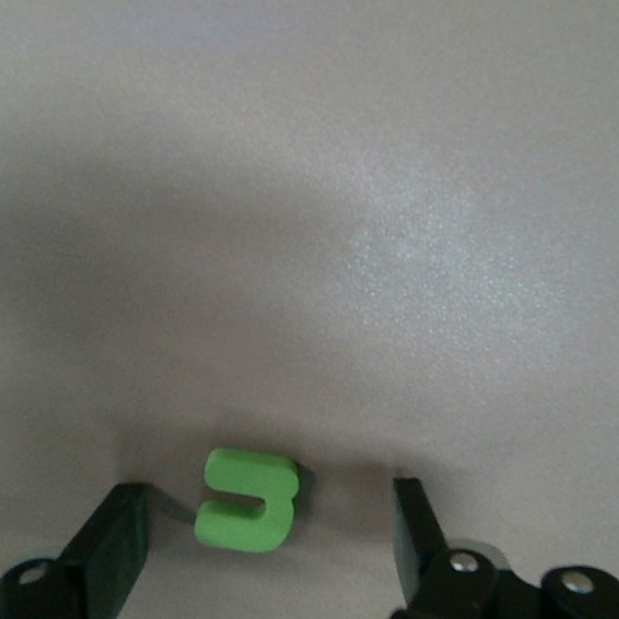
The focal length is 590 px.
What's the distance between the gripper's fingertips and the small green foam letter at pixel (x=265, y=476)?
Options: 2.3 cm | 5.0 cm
2.3 cm
